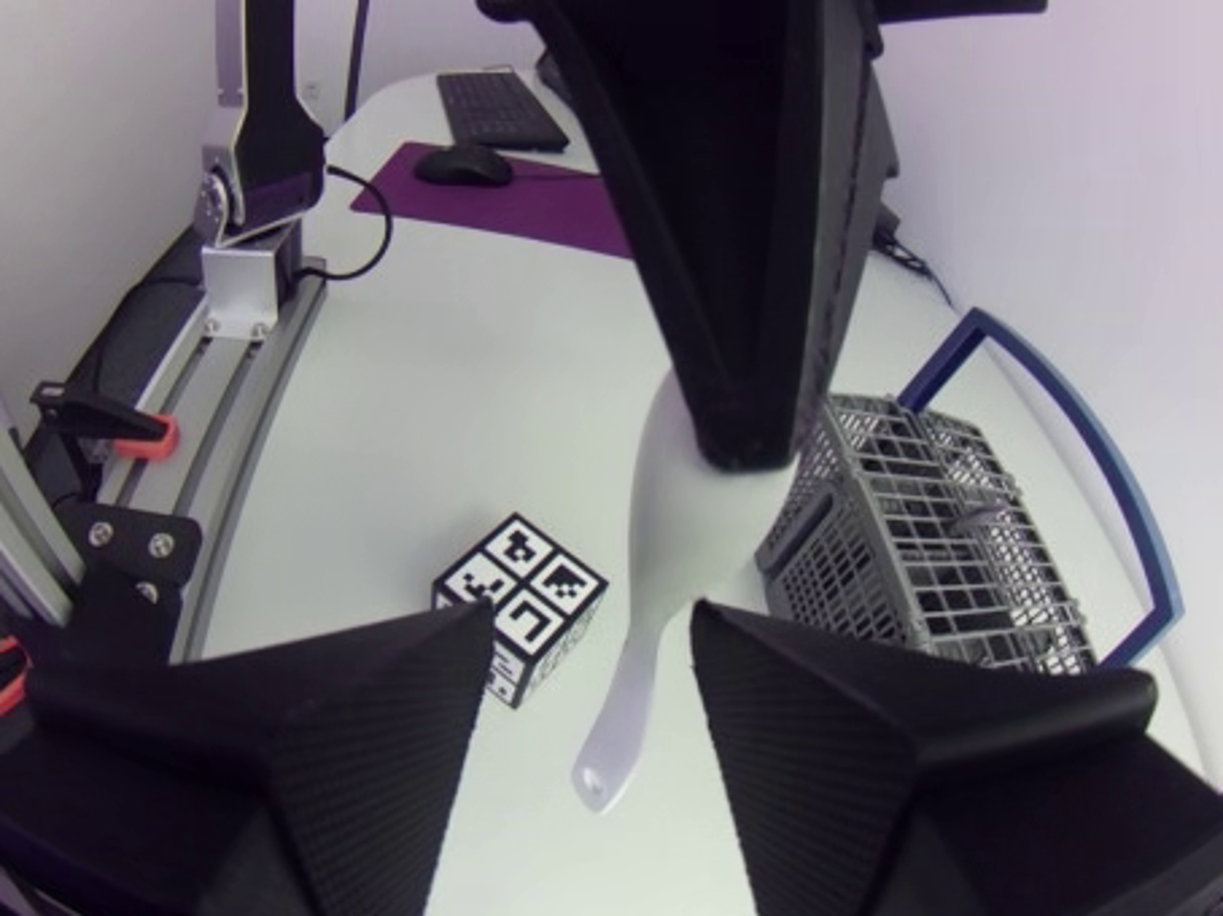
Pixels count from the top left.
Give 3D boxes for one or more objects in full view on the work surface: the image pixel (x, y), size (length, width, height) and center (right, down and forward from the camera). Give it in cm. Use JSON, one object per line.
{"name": "black and white cube", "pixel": [542, 596], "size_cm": [6.5, 6.1, 6.0], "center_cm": [-4.8, 8.3, 29.5]}

